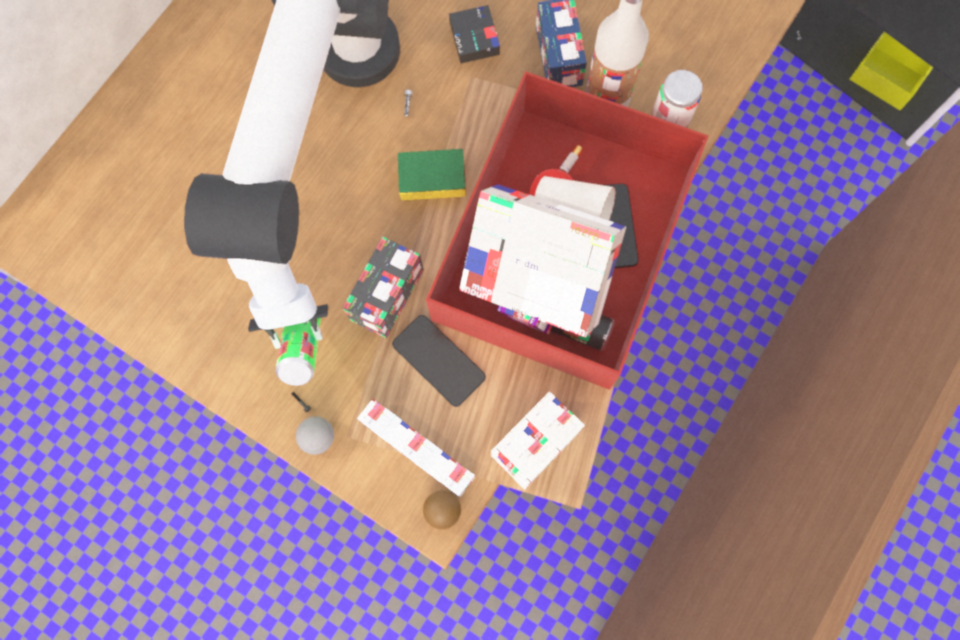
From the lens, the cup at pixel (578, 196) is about 4.2 ft away.
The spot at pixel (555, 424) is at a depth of 4.2 ft.
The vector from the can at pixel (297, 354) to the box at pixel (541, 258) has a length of 1.2 ft.
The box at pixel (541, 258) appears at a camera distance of 4.0 ft.
